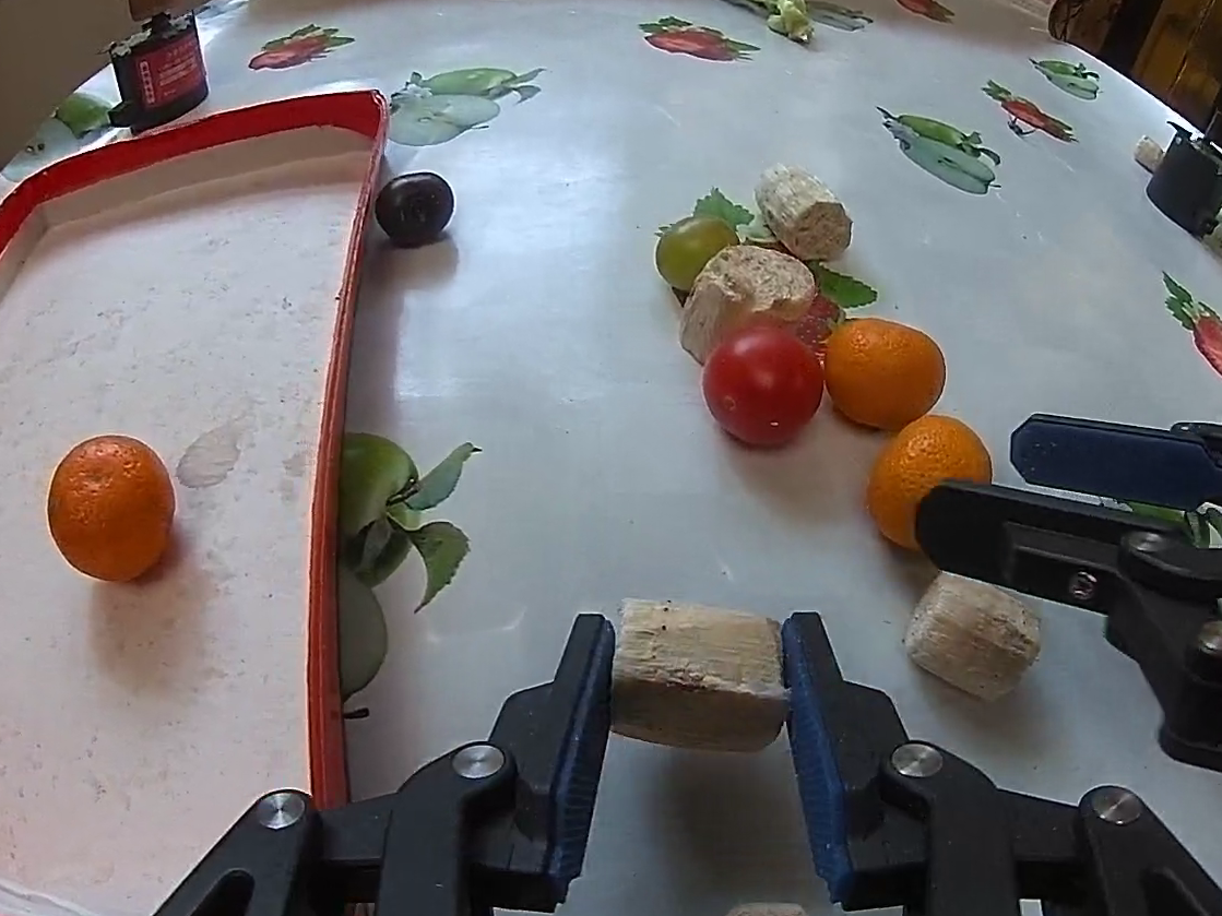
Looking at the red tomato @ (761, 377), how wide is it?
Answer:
1.2 inches
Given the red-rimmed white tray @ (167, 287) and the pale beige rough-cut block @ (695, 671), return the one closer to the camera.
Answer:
the pale beige rough-cut block
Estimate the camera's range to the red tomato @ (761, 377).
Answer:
6.7 inches
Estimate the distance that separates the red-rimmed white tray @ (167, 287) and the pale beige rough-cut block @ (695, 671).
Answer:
9.1 inches
